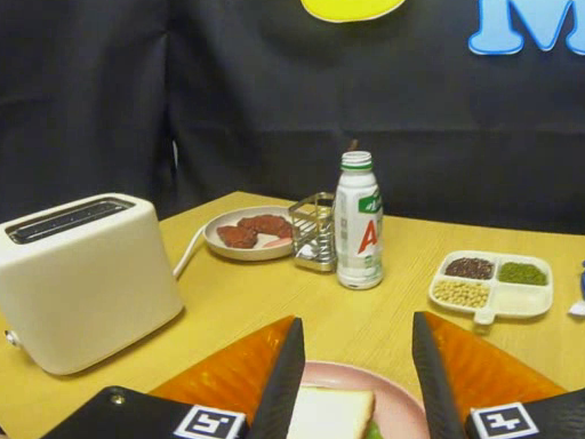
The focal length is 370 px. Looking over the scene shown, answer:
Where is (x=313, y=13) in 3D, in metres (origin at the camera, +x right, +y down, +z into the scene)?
(0.027, -0.501, 0.672)

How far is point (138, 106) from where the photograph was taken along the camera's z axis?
2.865 ft

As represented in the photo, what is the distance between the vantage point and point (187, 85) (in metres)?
0.89

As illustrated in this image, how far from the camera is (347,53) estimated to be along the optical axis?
26.47 inches

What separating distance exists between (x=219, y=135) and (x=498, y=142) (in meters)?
0.65

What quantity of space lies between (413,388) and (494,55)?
627 mm

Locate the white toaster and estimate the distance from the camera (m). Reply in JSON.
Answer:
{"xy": [79, 280], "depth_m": 0.301}

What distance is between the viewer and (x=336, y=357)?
35.3cm

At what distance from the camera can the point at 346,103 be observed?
2.339ft

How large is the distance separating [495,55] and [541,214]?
1.191 ft

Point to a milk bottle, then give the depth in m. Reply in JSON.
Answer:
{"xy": [360, 218], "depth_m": 0.430}

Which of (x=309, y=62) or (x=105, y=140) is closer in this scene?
(x=309, y=62)

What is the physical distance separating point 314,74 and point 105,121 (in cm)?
53.6

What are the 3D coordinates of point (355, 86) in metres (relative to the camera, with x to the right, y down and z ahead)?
(0.123, -0.307, 0.691)

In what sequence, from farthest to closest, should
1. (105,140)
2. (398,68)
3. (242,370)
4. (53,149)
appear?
1. (105,140)
2. (53,149)
3. (398,68)
4. (242,370)

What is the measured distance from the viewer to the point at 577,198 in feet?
1.78

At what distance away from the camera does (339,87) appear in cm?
70.8

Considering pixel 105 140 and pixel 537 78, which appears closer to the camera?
pixel 537 78

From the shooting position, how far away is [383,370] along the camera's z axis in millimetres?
324

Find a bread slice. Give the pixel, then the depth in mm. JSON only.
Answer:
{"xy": [326, 433], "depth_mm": 230}
